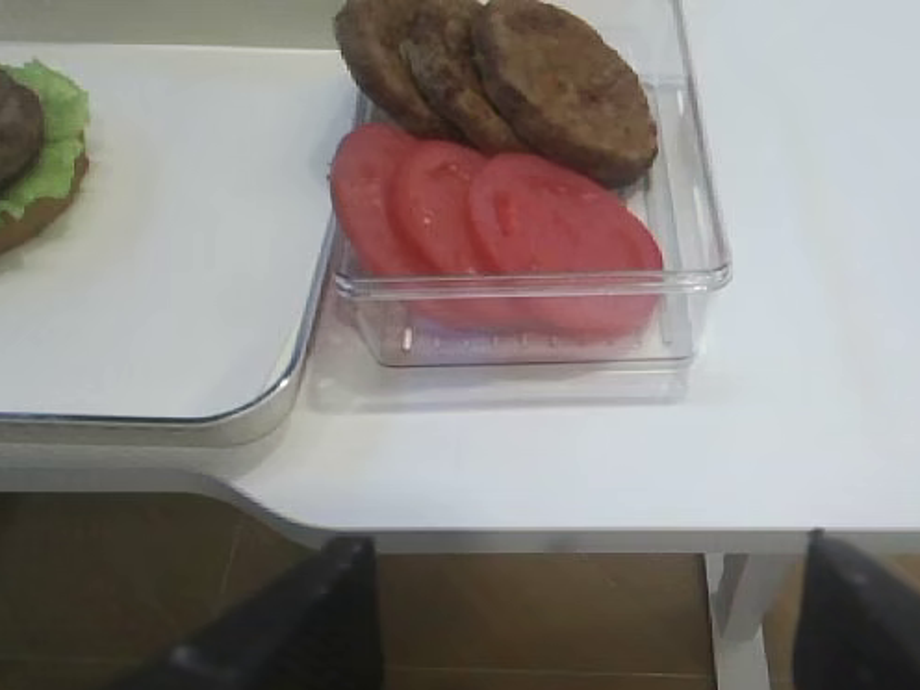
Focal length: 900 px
After turning this image a quarter turn counterclockwise, is the hamburger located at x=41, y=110 below or above the brown patty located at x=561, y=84?
Answer: Below.
Which way, rightward or leftward in the camera's view, must the hamburger be slid to knock into the brown patty?
Answer: Rightward.
